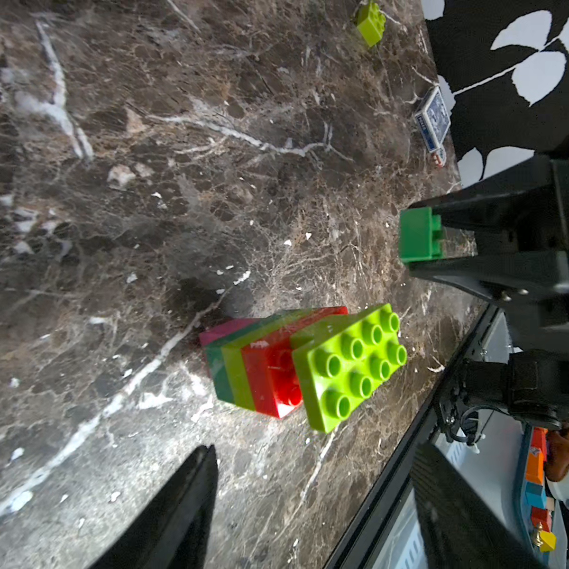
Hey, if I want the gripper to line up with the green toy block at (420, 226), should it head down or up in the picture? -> up
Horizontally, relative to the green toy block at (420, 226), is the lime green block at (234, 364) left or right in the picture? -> left
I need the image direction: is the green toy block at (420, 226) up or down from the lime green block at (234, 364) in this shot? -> up
